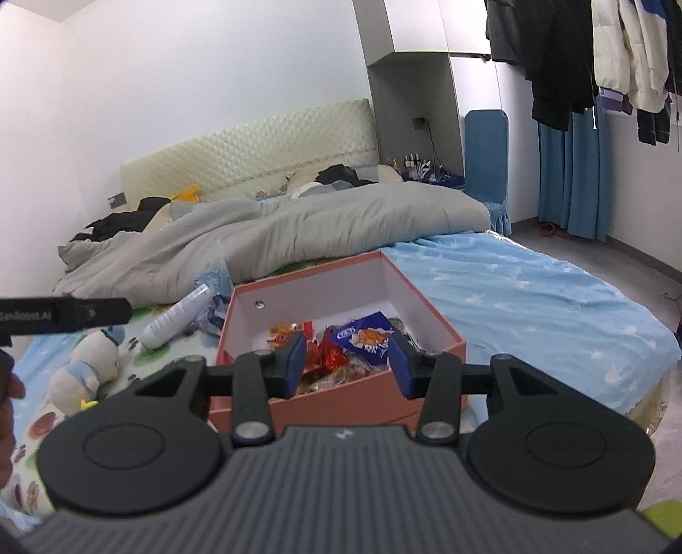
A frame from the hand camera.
### How distant is the surface at <93, 146> from the surface at <311, 413>?
1) 14.815 m
2) 8.249 m
3) 4.593 m
4) 2.557 m
4

### Which of the surface at <93, 146> and the surface at <339, 233> is the camera farther from?
1) the surface at <93, 146>
2) the surface at <339, 233>
1

### How far are the surface at <146, 350> and the surface at <352, 165> from each other?
1) 3.048 m
2) 1.799 m
3) 5.166 m
4) 8.754 m
2

### For the log: distance between the surface at <305, 287> and the surface at <479, 299>?
1) 0.182 m
2) 0.359 m
2

### the depth at the surface at <146, 350>?
1) 1.223 m
2) 0.339 m
3) 2.322 m
4) 0.644 m
4

### what is distance of the surface at <311, 413> to the camera
1) 0.318 m
2) 0.483 m
1

### How far away does the surface at <479, 299> sit from the point where this was shot?
1) 0.613 m
2) 1.172 m
1

